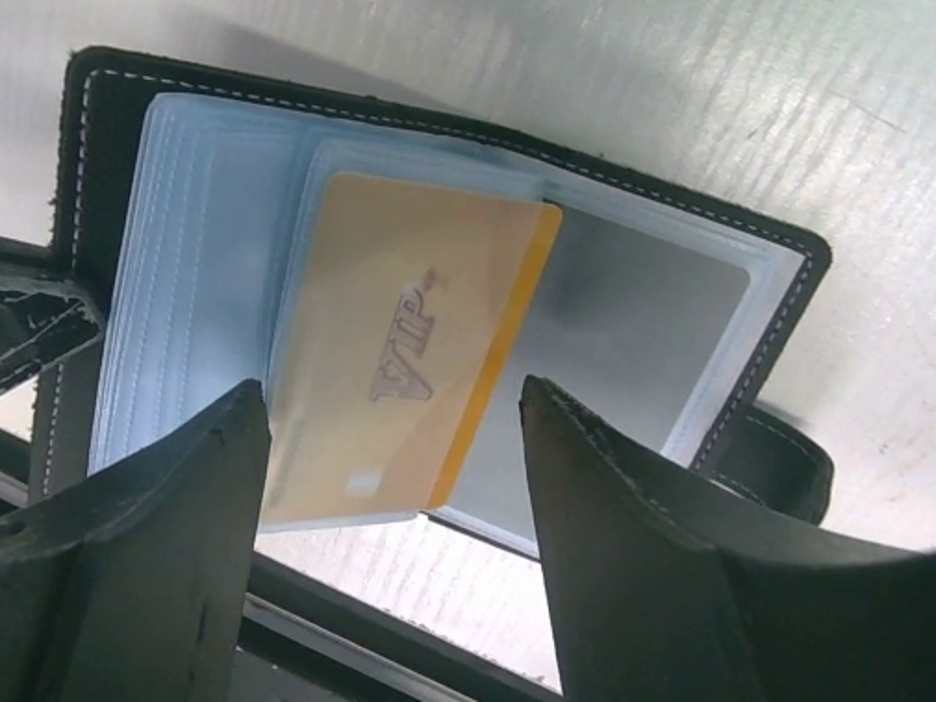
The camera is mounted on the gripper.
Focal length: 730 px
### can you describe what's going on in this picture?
an open black card holder with white stitching lies on a shiny, light metallic-looking surface. its clear plastic sleeves are fanned open, and one holds a tan and gold card. two dark gripper fingers reach in from the bottom of the view.

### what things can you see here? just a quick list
a black card holder with clear plastic sleeves, a tan card with an orange-yellow edge, two dark gripper fingers and a pale shiny surface.

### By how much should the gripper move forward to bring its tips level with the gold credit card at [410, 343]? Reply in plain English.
7 millimeters.

